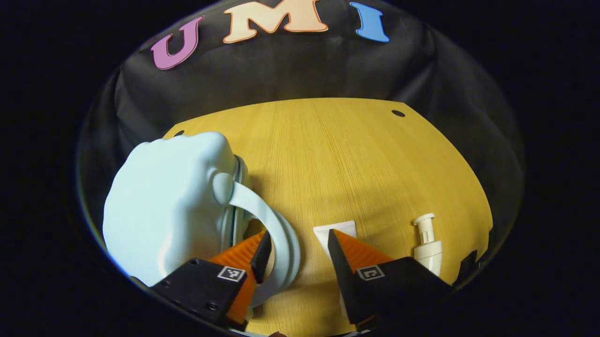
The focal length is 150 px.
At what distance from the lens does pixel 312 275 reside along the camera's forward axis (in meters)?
0.128

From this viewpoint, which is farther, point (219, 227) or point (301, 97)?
point (301, 97)

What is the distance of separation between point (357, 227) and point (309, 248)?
65 millimetres

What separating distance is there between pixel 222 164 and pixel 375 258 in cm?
16.3

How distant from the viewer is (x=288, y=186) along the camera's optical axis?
218 mm

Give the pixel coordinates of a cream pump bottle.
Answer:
[427,243]

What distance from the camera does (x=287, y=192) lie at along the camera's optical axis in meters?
0.210

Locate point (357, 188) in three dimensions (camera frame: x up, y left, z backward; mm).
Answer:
(-31, -85, -205)

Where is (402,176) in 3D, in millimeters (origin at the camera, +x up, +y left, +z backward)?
(-12, -175, -212)

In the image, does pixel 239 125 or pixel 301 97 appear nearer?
pixel 239 125

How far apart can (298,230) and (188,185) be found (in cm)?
13.4

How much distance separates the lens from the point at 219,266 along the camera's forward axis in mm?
62

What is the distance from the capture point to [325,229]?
164 millimetres

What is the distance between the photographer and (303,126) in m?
0.335

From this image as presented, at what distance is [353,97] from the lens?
50.3 cm

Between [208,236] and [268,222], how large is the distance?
59mm

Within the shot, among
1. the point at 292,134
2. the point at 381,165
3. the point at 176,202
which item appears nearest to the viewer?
the point at 176,202

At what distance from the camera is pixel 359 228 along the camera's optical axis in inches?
6.47

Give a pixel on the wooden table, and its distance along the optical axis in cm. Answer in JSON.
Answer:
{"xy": [356, 154], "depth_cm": 25.6}

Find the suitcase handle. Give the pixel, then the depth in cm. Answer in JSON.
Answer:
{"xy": [274, 224], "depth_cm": 12.8}

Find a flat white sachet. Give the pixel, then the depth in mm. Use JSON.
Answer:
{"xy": [346, 228], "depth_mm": 160}
